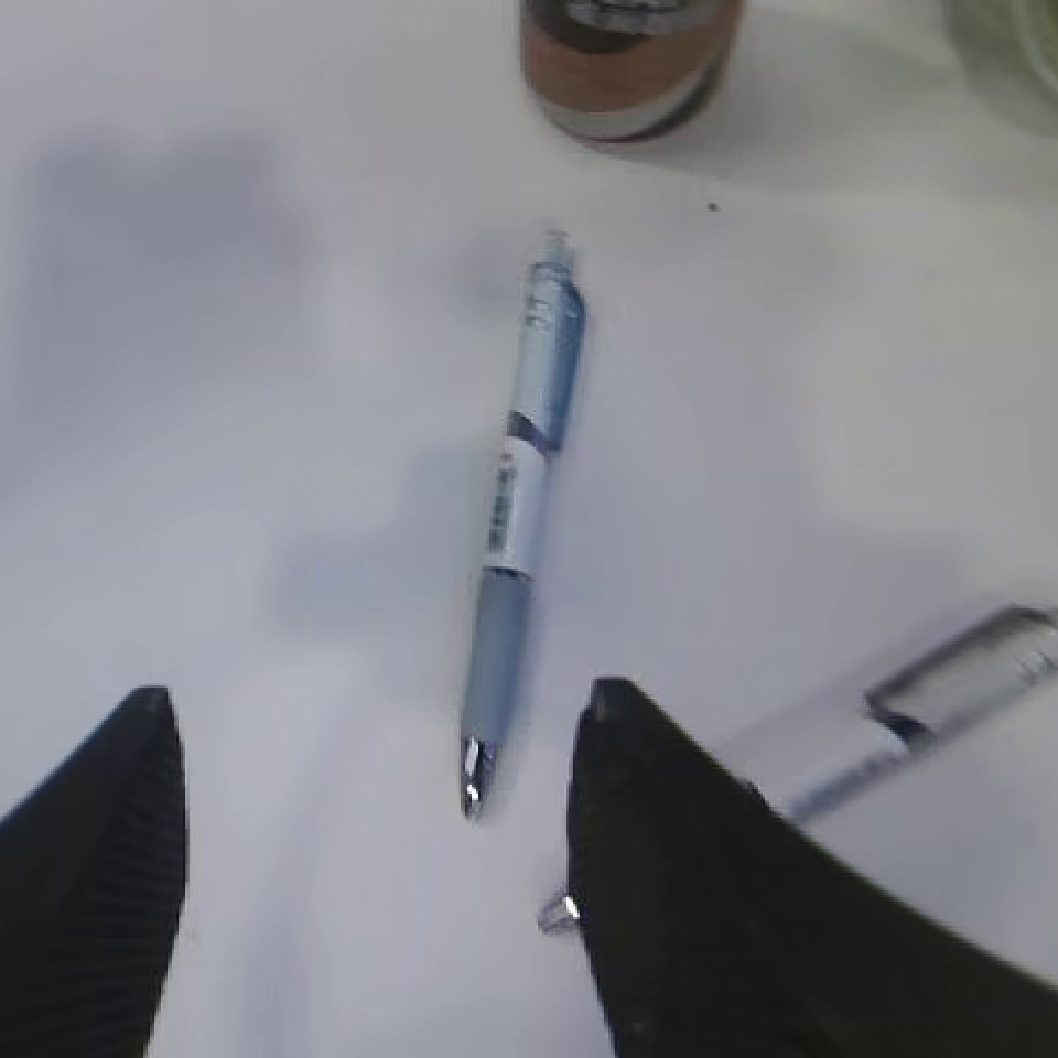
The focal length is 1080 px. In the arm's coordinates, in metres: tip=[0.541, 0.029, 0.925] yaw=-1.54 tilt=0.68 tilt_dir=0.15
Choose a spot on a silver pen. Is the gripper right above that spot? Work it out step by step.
Silver pen: pixel (549, 342)
Spot straight below the gripper: (420, 735)
Error right in the image ≈ 0.036 m
Error up in the image ≈ 0.099 m
Image right, in the arm's axes = (cos(yaw), sin(yaw)) = (cos(-1.54), sin(-1.54)) = (0.031, -1.000)
Image up, in the arm's axes = (-sin(yaw), cos(yaw)) = (1.000, 0.031)
Move = error right * image right + error up * image up = 0.036 * (0.031, -1.000) + 0.099 * (1.000, 0.031) = (0.100, -0.033) m
New position = tip + move = (0.541, 0.029) + (0.100, -0.033) = (0.641, -0.004) m
Distance to move = sqrt(0.100^2 + (-0.033)^2) = 0.105 m
Lined up (within 0.02 m)? 0.105 >= 0.02, so no
